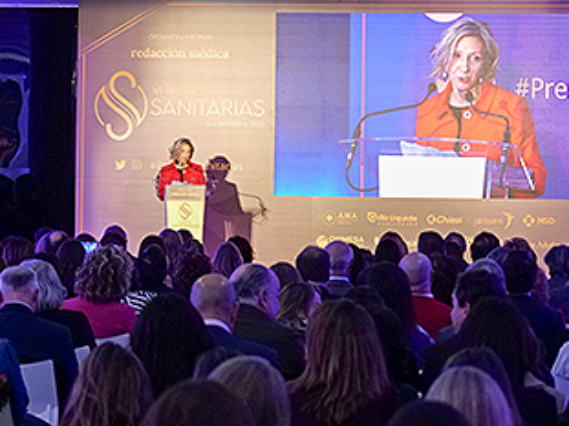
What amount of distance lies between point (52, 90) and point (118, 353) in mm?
14906

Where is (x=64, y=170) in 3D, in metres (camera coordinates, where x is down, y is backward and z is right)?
(-0.56, -18.20, -2.94)

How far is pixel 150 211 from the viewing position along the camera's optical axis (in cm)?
1706

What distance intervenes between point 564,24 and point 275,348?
1174 centimetres

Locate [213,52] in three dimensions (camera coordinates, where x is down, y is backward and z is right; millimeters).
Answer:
(-2018, -16991, -895)

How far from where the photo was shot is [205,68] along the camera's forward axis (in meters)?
17.0

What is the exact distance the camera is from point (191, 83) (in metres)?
17.0

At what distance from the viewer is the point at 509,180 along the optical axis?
54.3 ft

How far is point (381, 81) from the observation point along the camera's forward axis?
55.0 ft

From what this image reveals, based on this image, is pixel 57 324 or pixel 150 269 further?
pixel 150 269

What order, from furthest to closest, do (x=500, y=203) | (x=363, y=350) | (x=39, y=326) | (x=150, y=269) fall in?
(x=500, y=203)
(x=150, y=269)
(x=39, y=326)
(x=363, y=350)

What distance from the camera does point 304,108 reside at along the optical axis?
16.9 metres

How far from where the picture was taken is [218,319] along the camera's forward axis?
18.8 feet

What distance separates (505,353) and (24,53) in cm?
1441

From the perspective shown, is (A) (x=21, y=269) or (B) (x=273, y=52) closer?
(A) (x=21, y=269)

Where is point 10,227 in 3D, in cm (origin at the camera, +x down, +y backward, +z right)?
(20, -1824, -368)

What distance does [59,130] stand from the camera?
18.2 metres

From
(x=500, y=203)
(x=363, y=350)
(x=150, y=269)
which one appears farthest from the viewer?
(x=500, y=203)

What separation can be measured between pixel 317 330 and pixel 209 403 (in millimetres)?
1689

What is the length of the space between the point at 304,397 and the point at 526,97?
501 inches

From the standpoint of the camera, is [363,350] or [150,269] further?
[150,269]

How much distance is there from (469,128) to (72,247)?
859 centimetres

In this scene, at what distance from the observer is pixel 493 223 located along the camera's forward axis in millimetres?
16512
